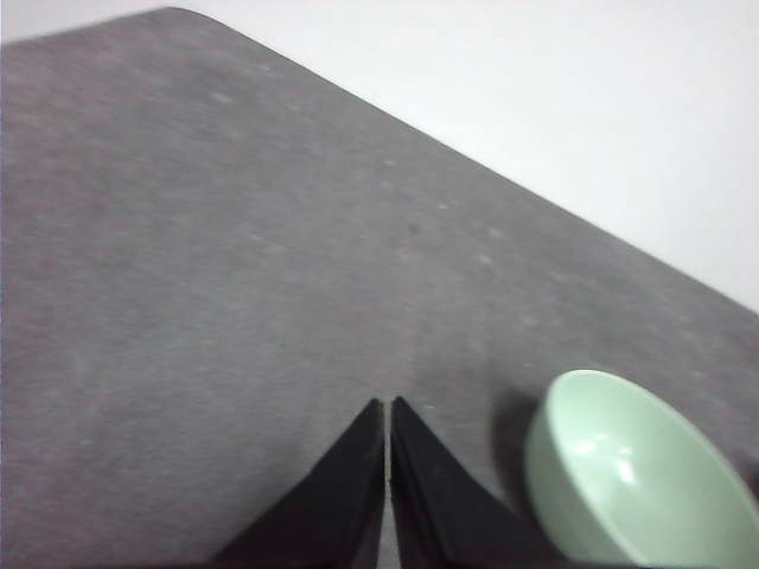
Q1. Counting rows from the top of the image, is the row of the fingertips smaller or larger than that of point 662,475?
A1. smaller

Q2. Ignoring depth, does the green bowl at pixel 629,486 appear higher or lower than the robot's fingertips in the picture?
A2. lower

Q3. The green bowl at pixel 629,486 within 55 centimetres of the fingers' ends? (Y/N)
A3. Y

